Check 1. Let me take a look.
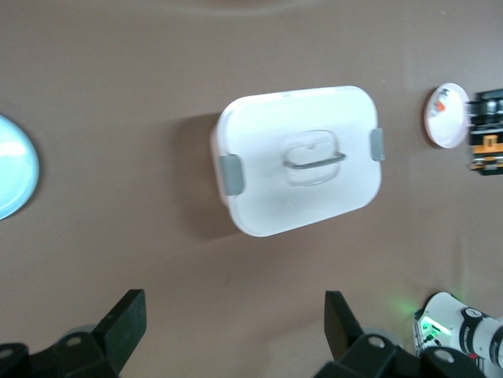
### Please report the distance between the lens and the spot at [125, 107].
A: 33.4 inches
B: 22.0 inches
B

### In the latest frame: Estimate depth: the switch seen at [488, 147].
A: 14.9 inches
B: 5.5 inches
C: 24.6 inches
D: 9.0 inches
A

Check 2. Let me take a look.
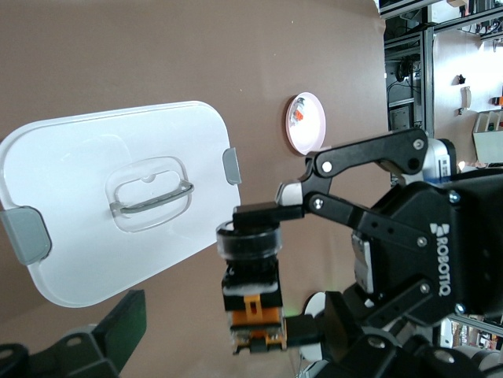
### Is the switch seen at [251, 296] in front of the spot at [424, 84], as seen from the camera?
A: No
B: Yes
B

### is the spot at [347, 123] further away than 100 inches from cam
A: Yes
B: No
B

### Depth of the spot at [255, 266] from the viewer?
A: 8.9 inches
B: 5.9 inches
B

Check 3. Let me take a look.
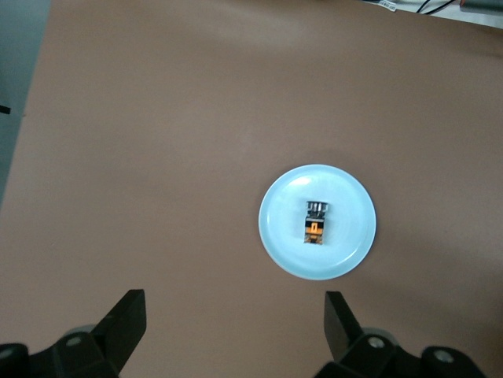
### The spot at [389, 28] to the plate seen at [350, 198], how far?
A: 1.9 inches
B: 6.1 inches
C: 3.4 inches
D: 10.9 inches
D

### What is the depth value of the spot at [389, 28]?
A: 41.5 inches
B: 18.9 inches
B

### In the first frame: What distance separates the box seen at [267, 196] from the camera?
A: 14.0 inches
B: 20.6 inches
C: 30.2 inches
B

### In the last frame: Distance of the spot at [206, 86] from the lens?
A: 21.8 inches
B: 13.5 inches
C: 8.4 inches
A

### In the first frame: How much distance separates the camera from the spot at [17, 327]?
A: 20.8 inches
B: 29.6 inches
A

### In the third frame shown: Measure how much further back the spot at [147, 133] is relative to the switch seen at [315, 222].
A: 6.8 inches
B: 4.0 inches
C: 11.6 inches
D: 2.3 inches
B

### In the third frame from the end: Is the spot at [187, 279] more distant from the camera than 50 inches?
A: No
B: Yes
A

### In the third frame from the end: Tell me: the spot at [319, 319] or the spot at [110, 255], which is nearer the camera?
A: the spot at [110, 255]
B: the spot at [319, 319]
A

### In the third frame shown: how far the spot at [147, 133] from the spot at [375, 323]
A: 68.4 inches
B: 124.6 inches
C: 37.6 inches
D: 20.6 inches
D

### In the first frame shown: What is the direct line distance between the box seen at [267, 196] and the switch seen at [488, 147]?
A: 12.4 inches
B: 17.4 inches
A

